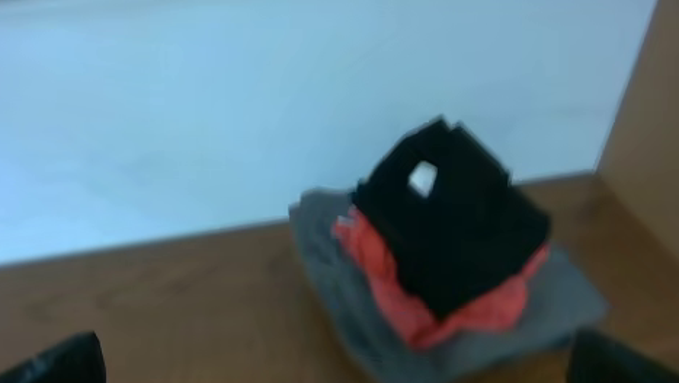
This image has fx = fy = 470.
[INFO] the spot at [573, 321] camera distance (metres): 0.52
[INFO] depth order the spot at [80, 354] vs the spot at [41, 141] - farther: spot at [41, 141]
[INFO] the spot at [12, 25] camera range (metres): 0.50
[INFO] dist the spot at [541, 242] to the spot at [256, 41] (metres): 0.39
